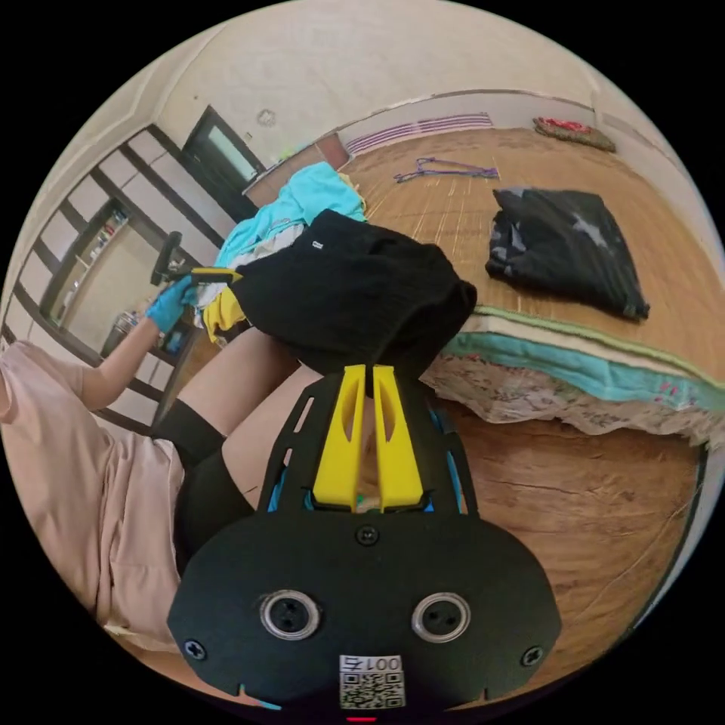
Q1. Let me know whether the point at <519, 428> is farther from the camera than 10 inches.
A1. yes

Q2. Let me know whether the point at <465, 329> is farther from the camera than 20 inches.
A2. no

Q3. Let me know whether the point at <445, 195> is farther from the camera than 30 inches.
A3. no

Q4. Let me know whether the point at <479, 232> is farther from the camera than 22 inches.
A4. no

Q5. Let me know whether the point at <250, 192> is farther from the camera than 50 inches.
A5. yes

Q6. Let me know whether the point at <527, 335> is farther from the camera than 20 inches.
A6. no

